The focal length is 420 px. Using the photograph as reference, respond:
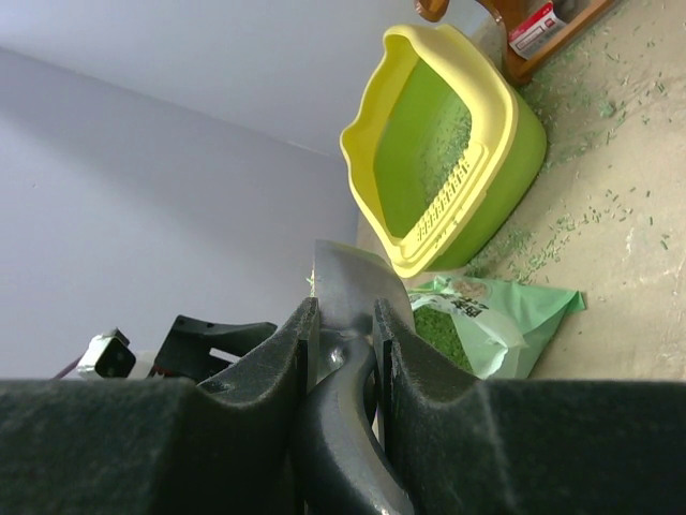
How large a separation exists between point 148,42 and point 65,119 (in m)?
0.255

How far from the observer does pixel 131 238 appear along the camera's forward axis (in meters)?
0.884

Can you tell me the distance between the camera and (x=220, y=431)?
0.148ft

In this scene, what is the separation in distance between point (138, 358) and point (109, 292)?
1.524 ft

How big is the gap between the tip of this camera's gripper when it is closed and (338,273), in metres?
0.017

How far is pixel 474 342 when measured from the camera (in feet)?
1.171

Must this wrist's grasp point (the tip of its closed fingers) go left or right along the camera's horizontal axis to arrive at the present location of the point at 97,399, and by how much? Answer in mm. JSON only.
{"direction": "left", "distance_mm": 19}

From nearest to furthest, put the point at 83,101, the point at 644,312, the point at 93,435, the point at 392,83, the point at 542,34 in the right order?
1. the point at 93,435
2. the point at 644,312
3. the point at 542,34
4. the point at 392,83
5. the point at 83,101

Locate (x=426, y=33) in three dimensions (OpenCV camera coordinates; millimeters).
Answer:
(103, -310, 564)

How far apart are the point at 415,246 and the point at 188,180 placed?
64.8 cm

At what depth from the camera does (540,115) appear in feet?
1.687

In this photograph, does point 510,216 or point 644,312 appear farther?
point 510,216

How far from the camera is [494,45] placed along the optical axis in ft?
2.090

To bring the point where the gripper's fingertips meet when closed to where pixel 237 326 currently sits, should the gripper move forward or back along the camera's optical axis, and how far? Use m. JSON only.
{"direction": "forward", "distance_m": 0.295}

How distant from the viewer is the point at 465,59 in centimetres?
50.7

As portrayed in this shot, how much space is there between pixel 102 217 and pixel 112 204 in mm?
35

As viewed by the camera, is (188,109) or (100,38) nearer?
(100,38)

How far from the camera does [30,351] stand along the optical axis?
2.486 feet

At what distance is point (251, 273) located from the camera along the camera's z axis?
0.962 metres

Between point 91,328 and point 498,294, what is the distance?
29.72 inches

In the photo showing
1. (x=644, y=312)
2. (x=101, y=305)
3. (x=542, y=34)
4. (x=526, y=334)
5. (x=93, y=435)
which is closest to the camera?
(x=93, y=435)

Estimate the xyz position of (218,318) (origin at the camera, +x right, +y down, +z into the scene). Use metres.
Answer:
(-0.283, 0.118, 0.903)

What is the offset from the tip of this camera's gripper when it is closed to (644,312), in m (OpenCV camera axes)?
(0.247, 0.026, 0.198)

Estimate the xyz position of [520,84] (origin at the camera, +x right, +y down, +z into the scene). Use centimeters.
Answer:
(22.3, -23.5, 54.8)

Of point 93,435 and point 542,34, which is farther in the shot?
point 542,34

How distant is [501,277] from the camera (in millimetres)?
521

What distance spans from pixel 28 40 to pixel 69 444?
3.869 ft
